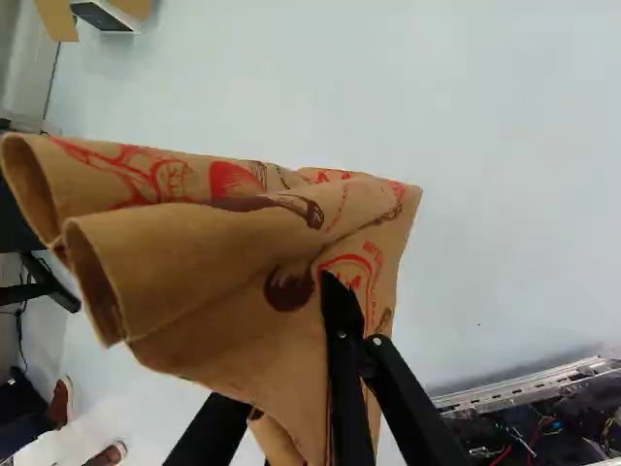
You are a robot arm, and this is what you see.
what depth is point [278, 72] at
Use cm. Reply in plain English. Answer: Maybe 79.9 cm.
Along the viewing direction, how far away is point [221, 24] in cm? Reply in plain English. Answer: The camera is 86.0 cm from point [221, 24].
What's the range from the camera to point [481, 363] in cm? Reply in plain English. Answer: Looks like 65.2 cm.
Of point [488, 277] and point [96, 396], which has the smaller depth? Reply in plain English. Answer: Point [488, 277] is in front.
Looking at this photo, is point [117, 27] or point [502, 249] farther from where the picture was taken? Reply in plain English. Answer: Point [117, 27] lies farther out.
